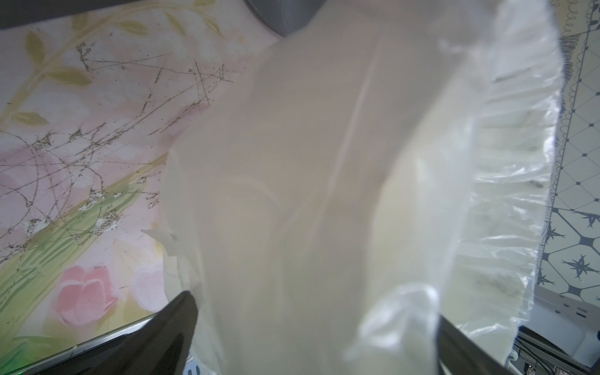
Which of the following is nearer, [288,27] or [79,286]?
[79,286]

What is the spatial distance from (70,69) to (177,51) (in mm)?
104

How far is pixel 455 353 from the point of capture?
6.9 centimetres

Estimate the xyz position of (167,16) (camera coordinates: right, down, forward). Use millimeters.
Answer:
(-154, -185, 247)

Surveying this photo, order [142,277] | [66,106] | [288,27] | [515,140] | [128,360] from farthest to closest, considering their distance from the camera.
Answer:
1. [288,27]
2. [142,277]
3. [66,106]
4. [515,140]
5. [128,360]

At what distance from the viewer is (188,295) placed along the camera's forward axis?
93 millimetres

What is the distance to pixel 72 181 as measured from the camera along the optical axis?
8.64 inches

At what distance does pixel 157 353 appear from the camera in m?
0.069

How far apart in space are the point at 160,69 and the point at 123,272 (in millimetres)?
232

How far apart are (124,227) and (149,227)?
0.025 metres

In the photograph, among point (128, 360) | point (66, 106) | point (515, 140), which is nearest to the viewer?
point (128, 360)

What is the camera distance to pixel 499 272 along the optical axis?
0.151 m

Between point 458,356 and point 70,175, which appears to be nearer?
point 458,356

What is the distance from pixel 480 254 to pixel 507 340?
58mm

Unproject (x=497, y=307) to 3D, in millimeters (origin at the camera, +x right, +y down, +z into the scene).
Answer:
(144, 84, 151)

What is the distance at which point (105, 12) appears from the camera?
0.218 m

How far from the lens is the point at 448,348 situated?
0.073m

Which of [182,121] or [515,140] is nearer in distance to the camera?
[515,140]

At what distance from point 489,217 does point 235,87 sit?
0.297 m

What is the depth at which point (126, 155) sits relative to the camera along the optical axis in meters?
0.241

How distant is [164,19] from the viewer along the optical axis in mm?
246

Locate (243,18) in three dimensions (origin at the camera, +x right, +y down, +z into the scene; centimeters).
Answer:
(-7.6, -21.6, 29.3)
